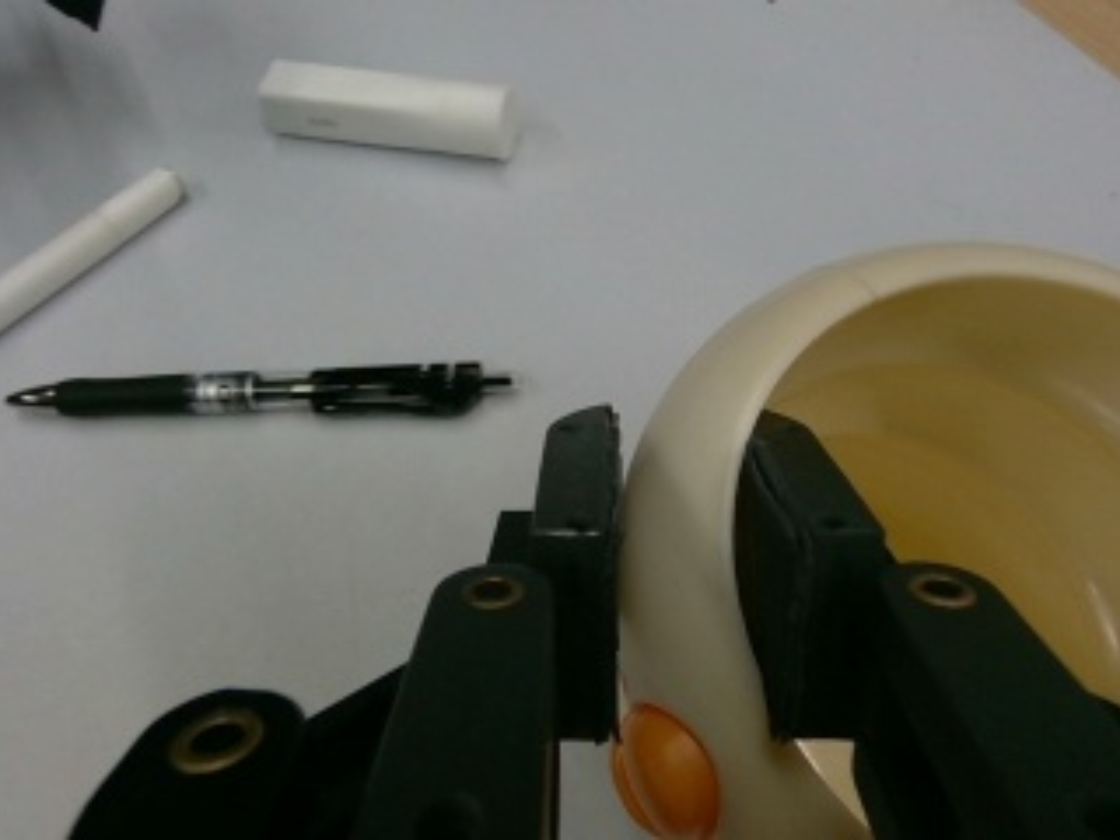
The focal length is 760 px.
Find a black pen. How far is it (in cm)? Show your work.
Position in the image: (442, 390)
Edges: (33, 406), (509, 386)
Size in the image = sqrt((509 - 33)**2 + (406 - 386)**2) = 476 px
Real size ~ 13.7 cm
Distance from the camera = focal length * real size / size in the image = 760 * 13.7 / 476 = 21.9 cm
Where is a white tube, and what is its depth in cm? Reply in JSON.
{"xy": [92, 239], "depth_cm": 24.3}
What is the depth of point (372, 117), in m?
0.259
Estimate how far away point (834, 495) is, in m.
0.075
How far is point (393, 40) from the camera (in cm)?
30.3
